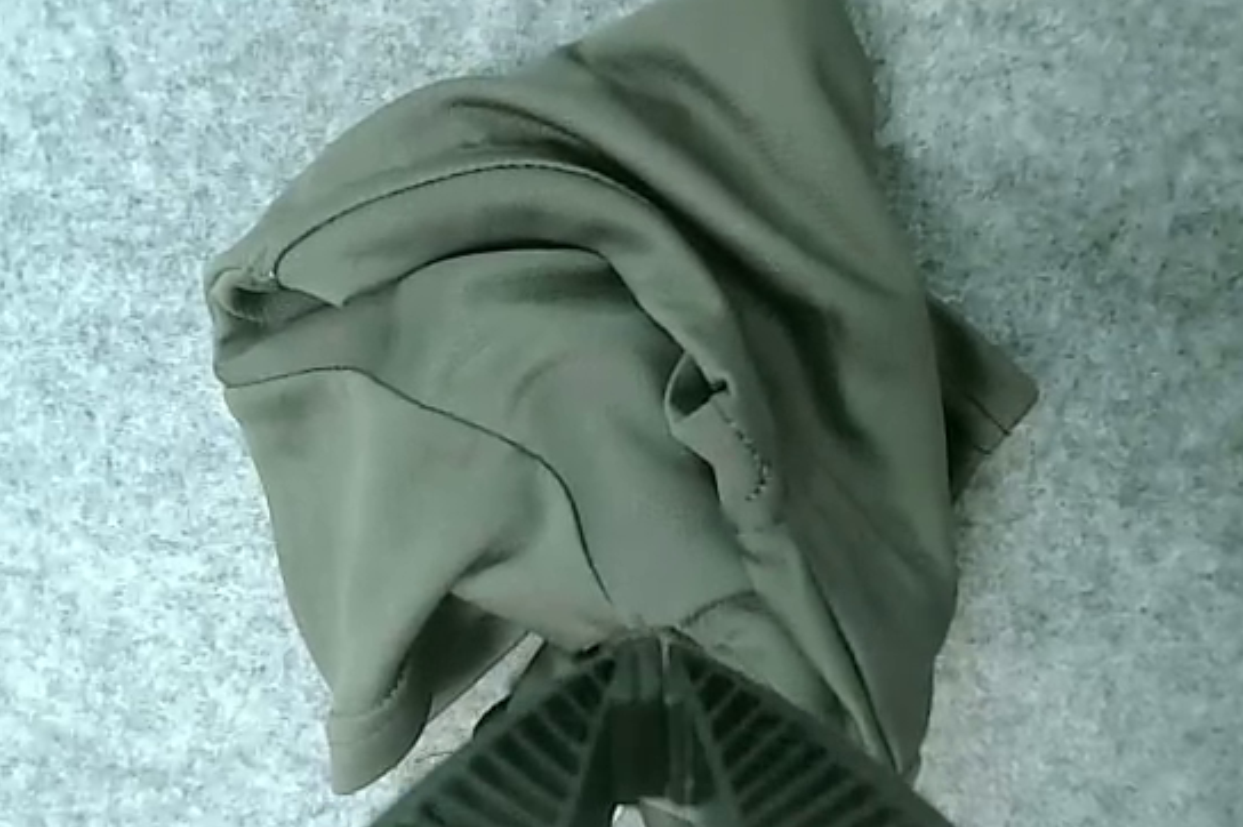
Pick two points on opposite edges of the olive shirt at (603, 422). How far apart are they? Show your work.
Physical size ≈ 16.9 cm
Endpoints: (273, 516), (958, 322)
Size in pixels = √((958 - 273)² + (516 - 322)²) = 712 px
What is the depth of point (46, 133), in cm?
24.8
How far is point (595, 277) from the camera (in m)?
0.205
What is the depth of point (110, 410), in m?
0.258
